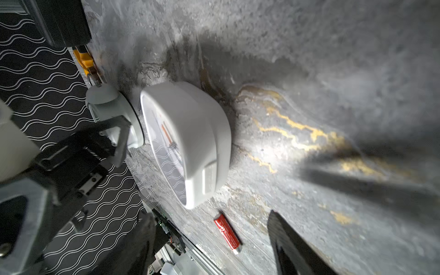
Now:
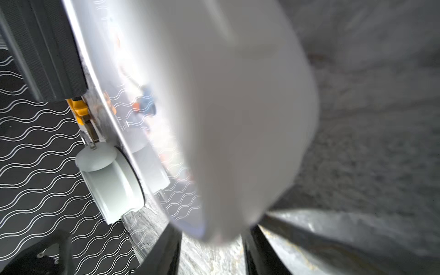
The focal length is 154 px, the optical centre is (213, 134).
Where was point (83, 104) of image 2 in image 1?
[89, 56]
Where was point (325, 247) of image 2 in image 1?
[242, 91]
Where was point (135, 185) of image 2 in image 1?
[136, 123]
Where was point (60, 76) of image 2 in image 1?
[67, 22]
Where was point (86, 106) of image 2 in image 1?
[91, 59]
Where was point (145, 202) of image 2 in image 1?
[144, 140]
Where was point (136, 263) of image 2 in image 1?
[145, 213]
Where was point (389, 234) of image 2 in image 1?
[263, 55]
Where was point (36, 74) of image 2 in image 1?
[46, 18]
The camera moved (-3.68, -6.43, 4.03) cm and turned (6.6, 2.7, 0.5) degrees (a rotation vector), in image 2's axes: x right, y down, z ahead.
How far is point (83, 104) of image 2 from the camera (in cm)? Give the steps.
Match in image 1: (89, 56)
Lens distortion: small, but non-square pixels can throw off triangulation
Estimated depth ≈ 30.5 cm
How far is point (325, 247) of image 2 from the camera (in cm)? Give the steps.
Match in image 1: (242, 91)
Lens distortion: small, but non-square pixels can throw off triangulation
Estimated depth ≈ 7.0 cm
